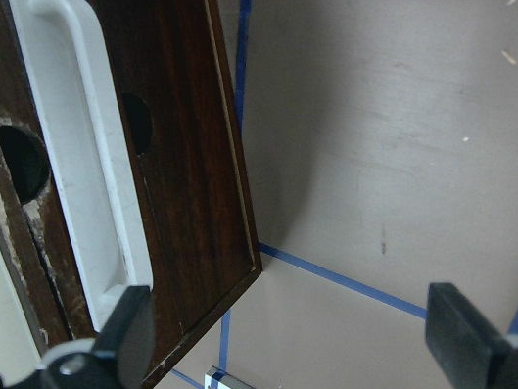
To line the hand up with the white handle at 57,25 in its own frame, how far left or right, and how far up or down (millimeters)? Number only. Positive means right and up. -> -108, 98
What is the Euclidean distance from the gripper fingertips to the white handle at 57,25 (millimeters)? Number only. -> 165
